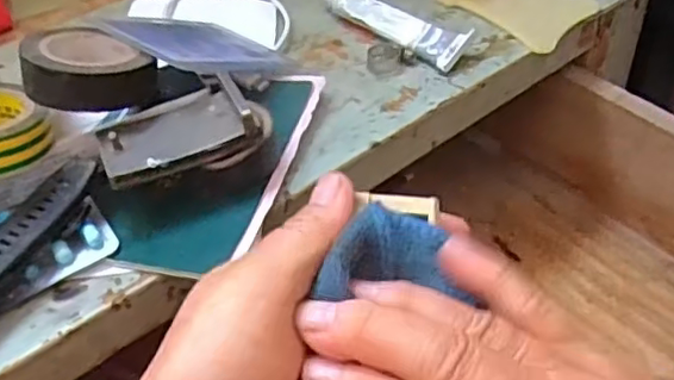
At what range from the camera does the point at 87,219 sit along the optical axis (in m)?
0.302

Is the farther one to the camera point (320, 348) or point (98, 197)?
point (98, 197)

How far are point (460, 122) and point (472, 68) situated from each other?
3.3 centimetres

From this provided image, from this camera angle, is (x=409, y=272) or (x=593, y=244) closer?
(x=409, y=272)

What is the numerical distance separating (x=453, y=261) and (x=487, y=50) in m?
0.196

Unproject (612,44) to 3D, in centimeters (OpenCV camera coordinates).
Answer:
(17.8, -9.4, 45.6)

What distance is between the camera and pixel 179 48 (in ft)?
1.121

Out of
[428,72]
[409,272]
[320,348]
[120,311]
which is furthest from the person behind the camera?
[428,72]

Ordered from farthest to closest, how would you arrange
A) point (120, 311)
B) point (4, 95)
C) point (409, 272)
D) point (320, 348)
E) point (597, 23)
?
point (597, 23) > point (4, 95) > point (120, 311) > point (409, 272) > point (320, 348)

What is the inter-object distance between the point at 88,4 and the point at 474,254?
1.085 ft

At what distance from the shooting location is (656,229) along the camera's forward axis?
0.452m

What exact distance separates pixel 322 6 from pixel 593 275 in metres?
0.239

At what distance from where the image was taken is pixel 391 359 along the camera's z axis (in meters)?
0.216

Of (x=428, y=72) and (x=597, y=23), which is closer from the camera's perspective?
(x=428, y=72)

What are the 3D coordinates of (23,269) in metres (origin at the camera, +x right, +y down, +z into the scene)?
(-0.123, 0.031, 0.282)

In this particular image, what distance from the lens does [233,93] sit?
0.324m

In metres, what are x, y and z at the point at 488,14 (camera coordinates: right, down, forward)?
(0.092, -0.106, 0.429)

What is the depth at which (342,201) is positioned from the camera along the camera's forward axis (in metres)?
0.252

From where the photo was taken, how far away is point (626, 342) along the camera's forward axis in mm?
411

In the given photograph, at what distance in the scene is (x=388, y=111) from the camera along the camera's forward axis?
0.367 metres

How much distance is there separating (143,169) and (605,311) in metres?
0.285

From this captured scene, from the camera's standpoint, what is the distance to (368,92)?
38.1 centimetres

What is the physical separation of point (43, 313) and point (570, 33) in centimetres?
32.1
